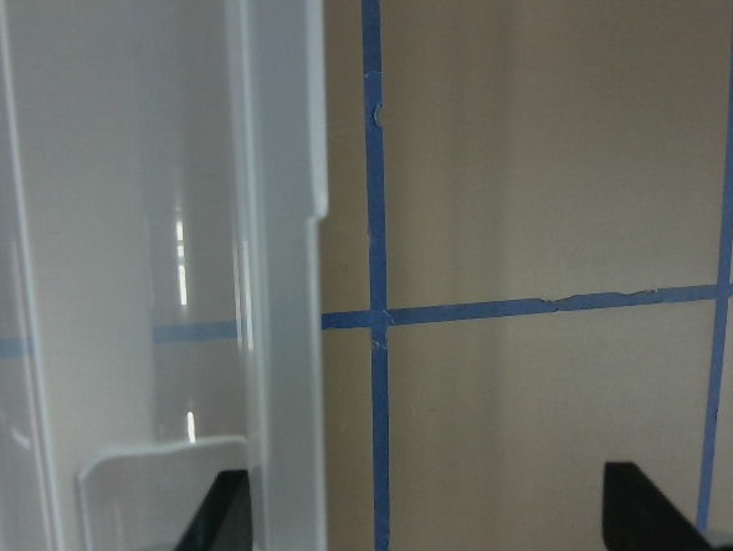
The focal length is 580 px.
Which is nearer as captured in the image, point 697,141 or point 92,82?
point 92,82

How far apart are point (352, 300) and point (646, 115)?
21.3 cm

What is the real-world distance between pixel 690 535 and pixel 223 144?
0.866 ft

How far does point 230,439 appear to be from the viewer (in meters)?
0.332

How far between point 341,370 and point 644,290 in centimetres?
20.3

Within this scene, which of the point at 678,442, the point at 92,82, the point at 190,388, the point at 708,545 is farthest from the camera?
the point at 678,442

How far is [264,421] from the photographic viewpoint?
0.334 m

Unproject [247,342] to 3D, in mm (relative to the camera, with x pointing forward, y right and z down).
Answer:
(324, -66, 37)

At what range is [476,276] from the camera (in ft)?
1.132

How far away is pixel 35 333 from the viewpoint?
30.0cm

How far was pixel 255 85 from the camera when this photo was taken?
0.300 meters

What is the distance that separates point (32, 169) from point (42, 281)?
56mm

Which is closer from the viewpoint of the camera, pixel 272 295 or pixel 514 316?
pixel 272 295

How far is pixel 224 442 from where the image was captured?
0.332m

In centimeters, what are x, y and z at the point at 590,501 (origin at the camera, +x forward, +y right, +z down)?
(39.3, 15.3, 15.5)

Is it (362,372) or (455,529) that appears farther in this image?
(455,529)

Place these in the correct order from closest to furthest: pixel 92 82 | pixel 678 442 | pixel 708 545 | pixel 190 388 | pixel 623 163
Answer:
pixel 708 545
pixel 92 82
pixel 190 388
pixel 623 163
pixel 678 442

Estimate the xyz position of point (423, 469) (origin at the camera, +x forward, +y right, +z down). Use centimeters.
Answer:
(36.1, 3.5, 12.1)

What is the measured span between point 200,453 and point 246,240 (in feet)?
0.405

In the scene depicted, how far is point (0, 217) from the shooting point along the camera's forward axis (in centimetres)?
28.7

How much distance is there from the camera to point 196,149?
300mm

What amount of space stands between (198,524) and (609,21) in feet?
1.118

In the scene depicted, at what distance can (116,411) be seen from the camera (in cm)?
31.6
